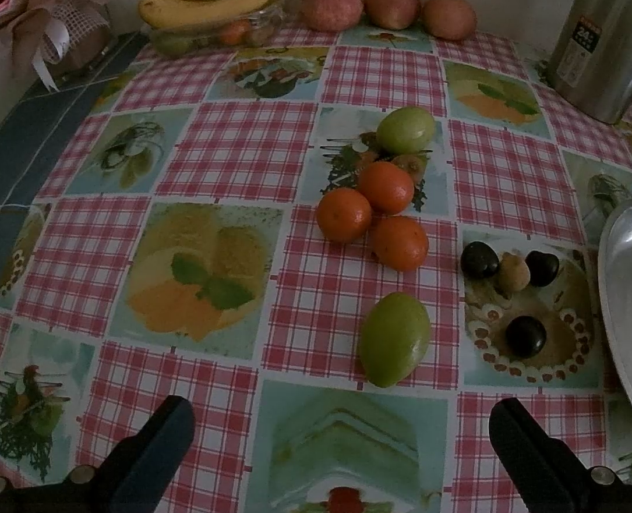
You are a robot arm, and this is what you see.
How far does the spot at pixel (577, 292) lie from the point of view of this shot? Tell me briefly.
Roughly 222 mm.
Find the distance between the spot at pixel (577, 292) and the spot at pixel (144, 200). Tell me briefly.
Approximately 360 mm.
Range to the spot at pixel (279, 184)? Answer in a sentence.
The camera is 278 mm from the spot at pixel (279, 184).
